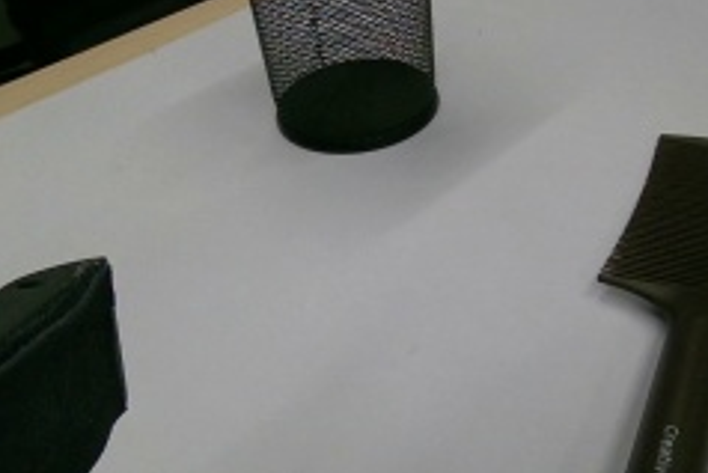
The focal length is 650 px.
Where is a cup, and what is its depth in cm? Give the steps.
Location: (343, 28)
Edge pixels: (259, 40), (431, 28)
Size in the image = √((431 - 259)² + (40 - 28)²) = 172 px
Actual size ≈ 7.7 cm
Distance = focal length · actual size / size in the image = 650 · 7.7 / 172 = 29.1 cm
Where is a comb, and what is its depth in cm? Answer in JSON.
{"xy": [685, 367], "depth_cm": 18.1}
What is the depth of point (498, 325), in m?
0.220
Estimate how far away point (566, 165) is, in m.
0.282
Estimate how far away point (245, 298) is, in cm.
24.1
